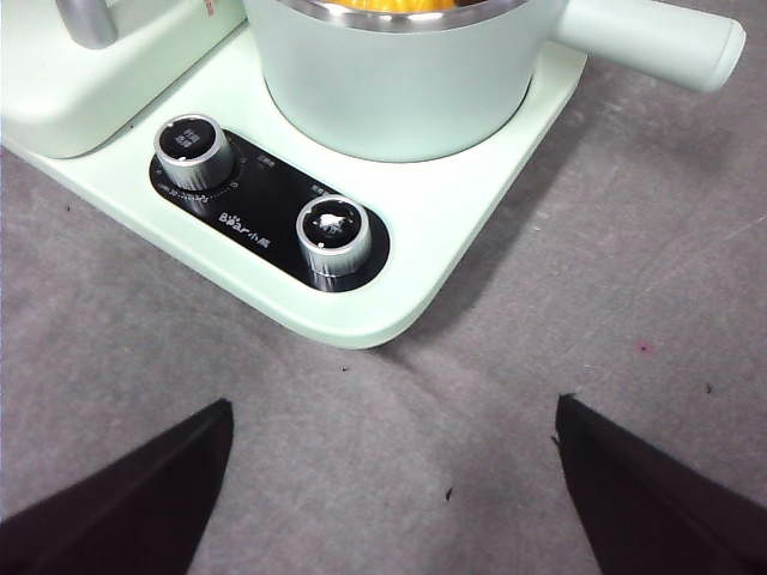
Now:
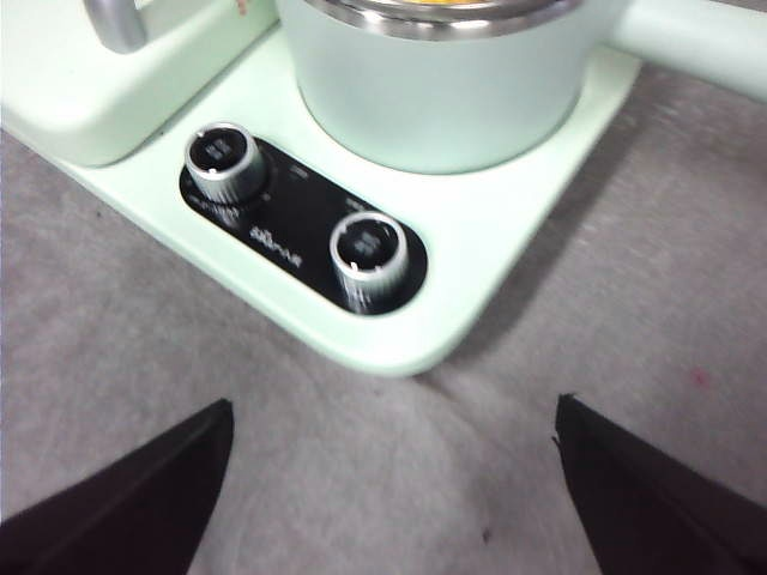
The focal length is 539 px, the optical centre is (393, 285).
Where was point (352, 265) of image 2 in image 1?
[319, 244]
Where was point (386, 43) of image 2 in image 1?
[344, 34]
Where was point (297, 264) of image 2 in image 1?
[265, 246]
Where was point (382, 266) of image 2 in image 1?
[347, 245]
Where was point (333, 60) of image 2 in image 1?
[296, 52]
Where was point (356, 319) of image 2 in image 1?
[322, 295]
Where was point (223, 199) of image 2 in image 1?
[192, 186]
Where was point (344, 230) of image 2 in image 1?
[310, 212]
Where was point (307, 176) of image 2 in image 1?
[274, 165]
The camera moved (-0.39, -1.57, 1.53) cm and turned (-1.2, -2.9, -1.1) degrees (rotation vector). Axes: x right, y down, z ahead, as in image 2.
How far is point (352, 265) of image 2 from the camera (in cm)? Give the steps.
In image 1: (319, 244)
Lens distortion: small
Without the rotation = (319, 244) rotated by (1.2, 2.9, 1.1) degrees = (347, 232)
Disparity in y = 232 - 265 = -33 px
Pixels from centre = 232 - 285 = -53 px
Depth = (focal length * move down - pixels from centre * move ahead) / disparity = (539 * (-1.57) - (-53) * 1.53) / (-33) = (-846.23 - (-81.09)) / (-33) = -765.14 / (-33) = 23.2 cm
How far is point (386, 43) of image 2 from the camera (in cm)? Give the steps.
In image 1: (344, 34)
Lens distortion: small
Without the rotation = (344, 34) rotated by (1.2, 2.9, 1.1) degrees = (376, 20)
Disparity in y = 20 - 43 = -23 px
Pixels from centre = 20 - 285 = -265 px
Depth = (focal length * move down - pixels from centre * move ahead) / disparity = (539 * (-1.57) - (-265) * 1.53) / (-23) = (-846.23 - (-405.45)) / (-23) = -440.78 / (-23) = 19.2 cm
